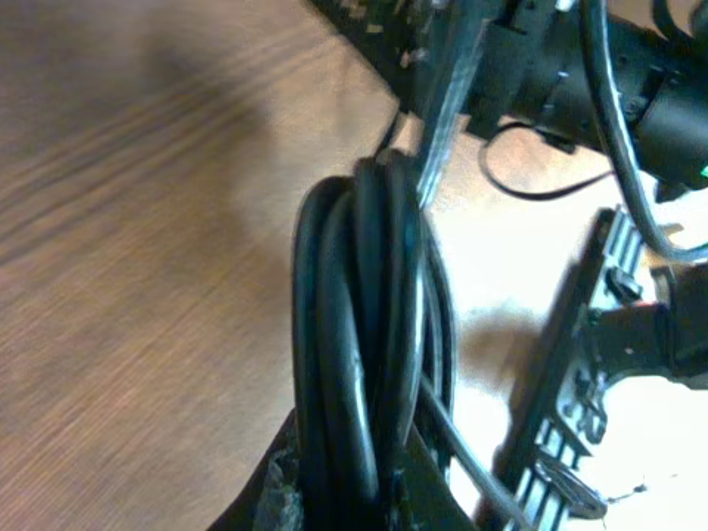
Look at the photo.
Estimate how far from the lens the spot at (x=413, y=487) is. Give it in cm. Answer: 6.4 cm
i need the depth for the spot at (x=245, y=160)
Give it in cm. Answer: 30.6 cm
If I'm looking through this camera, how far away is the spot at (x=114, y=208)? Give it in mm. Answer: 254 mm
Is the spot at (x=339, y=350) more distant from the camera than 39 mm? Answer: yes
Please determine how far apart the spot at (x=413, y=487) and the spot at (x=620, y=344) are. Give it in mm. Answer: 408 mm
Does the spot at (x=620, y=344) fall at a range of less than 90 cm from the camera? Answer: yes
